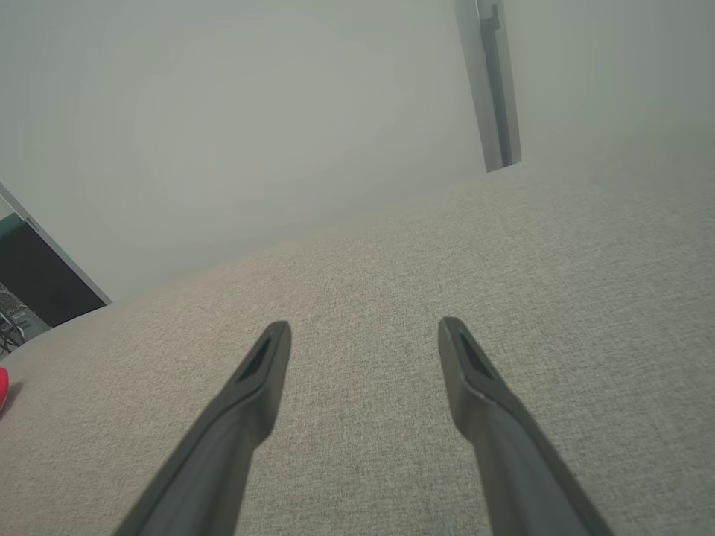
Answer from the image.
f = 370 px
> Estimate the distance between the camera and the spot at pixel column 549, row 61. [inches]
Approximately 24.8 inches.
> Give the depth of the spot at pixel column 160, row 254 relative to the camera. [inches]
Approximately 33.6 inches.
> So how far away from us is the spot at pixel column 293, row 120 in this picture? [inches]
Approximately 27.3 inches.
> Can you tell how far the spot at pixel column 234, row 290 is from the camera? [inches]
Approximately 16.0 inches.
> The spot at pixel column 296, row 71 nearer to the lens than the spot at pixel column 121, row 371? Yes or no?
No.
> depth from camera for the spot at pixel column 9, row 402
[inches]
Approximately 15.9 inches.
